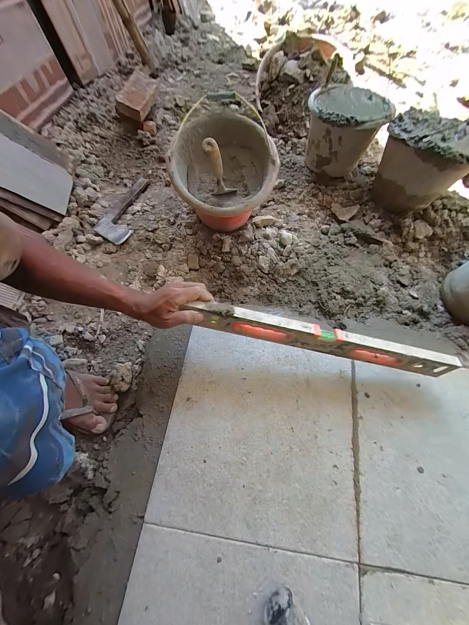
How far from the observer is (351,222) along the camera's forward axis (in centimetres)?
74.7

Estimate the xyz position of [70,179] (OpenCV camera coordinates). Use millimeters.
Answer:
(-542, -439, 696)

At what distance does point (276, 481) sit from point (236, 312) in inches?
13.71

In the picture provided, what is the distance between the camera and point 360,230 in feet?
2.348

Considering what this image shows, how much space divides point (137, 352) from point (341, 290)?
1.972 feet

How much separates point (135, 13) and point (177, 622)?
2.267m

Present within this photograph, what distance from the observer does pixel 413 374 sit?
0.506 meters

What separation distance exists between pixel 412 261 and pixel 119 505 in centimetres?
101.4

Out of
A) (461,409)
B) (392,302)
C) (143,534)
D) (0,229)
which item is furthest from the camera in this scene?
(392,302)

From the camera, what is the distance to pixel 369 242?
708 mm

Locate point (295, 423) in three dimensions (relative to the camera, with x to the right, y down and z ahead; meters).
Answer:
(0.131, 0.241, 0.457)

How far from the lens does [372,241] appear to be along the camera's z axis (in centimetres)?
70.3

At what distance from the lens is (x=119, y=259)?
0.654 m

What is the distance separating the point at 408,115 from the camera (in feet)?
2.088

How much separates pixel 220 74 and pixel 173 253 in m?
1.228

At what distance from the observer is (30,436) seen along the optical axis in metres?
0.183

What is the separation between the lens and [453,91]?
46.09 inches

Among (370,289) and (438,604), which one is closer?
(438,604)

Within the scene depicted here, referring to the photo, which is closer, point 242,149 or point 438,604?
point 438,604

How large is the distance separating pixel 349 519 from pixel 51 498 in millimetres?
604

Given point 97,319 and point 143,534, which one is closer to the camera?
point 143,534

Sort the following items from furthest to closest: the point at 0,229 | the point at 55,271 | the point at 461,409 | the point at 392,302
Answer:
1. the point at 392,302
2. the point at 461,409
3. the point at 55,271
4. the point at 0,229

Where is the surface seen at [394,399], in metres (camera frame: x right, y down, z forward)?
(0.370, 0.202, 0.488)
